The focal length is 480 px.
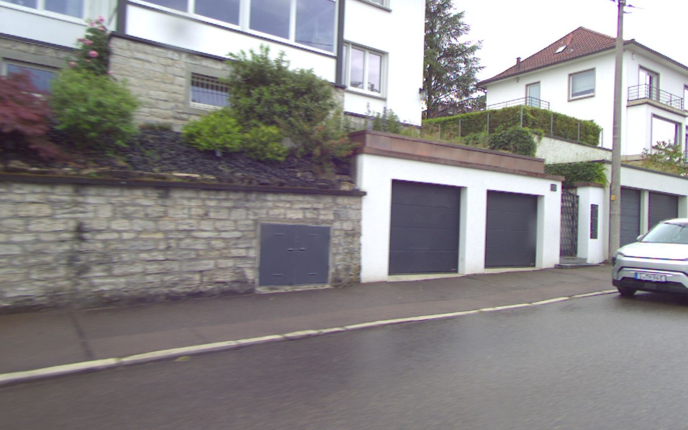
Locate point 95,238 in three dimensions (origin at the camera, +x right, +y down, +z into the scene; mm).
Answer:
(-3763, 341, 7066)

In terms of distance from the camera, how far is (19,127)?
22.5 feet

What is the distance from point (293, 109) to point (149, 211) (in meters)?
4.22

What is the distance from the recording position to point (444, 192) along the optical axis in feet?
38.9

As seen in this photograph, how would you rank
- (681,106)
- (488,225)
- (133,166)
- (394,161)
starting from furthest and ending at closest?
(681,106) > (488,225) > (394,161) > (133,166)

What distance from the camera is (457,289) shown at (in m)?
9.59

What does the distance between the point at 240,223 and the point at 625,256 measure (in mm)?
7513

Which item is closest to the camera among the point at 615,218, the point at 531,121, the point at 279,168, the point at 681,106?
the point at 279,168

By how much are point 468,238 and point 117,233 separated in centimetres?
816

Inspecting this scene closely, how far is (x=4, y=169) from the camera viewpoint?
20.9 ft

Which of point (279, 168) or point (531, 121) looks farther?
point (531, 121)

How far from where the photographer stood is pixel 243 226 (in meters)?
8.47

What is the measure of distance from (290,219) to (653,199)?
1567 centimetres

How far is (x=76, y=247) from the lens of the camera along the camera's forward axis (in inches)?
272

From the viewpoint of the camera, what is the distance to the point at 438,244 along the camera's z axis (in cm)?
1177

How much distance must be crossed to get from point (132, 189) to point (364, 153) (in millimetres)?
4738

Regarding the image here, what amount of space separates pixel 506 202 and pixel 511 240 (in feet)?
3.46

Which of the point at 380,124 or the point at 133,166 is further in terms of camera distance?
the point at 380,124

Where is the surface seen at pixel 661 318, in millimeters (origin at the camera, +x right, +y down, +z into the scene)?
(4719, 1475, 7389)

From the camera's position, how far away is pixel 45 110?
7113 millimetres

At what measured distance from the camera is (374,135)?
10.6m

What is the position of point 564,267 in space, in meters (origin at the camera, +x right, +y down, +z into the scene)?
(5.85, 1.34, 13.06)

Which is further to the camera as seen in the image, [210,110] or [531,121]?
[531,121]
